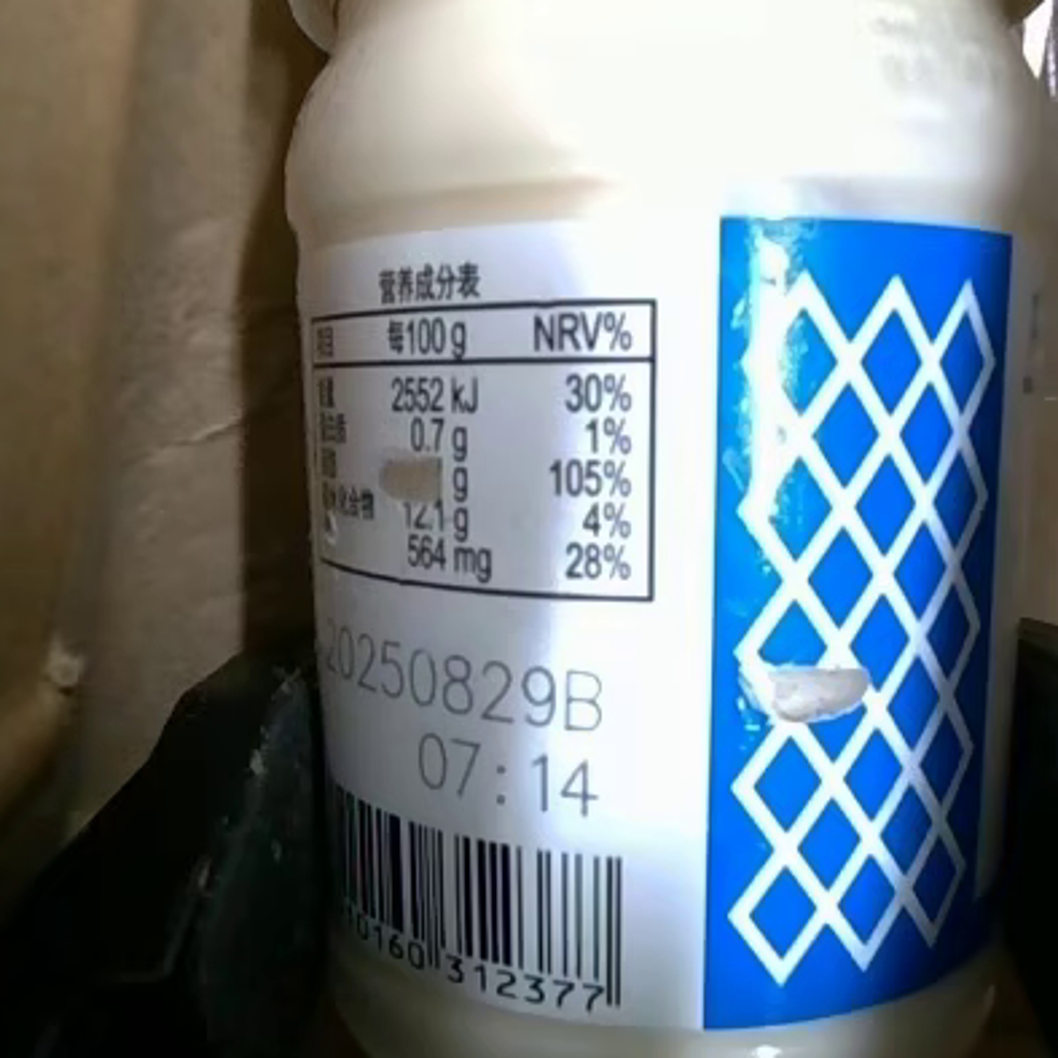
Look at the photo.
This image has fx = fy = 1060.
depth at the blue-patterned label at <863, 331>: 0.063 m
